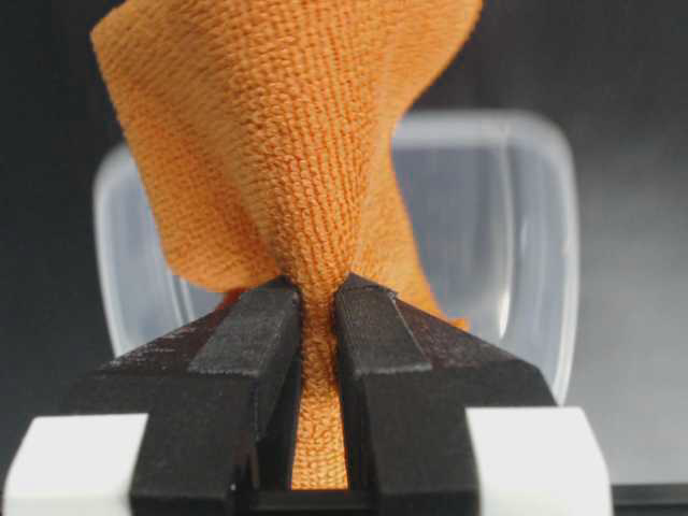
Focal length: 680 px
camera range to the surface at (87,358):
38.1 cm
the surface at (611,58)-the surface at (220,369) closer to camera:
The surface at (220,369)
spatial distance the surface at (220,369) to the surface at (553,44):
29.7 cm
